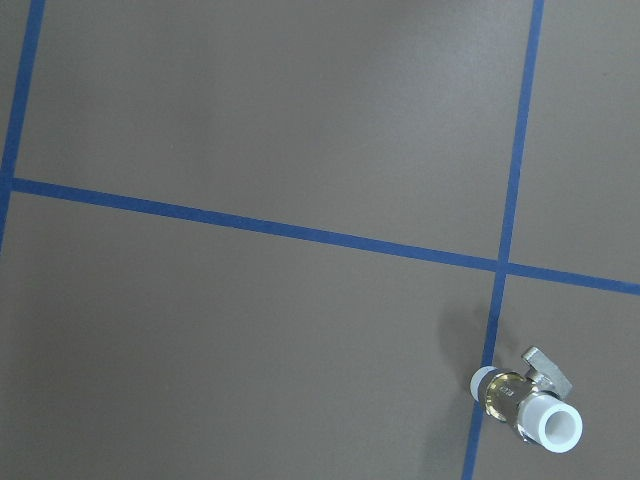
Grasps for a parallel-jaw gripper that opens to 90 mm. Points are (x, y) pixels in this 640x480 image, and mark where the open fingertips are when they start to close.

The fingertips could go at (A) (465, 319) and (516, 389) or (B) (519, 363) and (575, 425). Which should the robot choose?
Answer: B

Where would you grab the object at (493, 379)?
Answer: [[501, 465], [584, 380]]

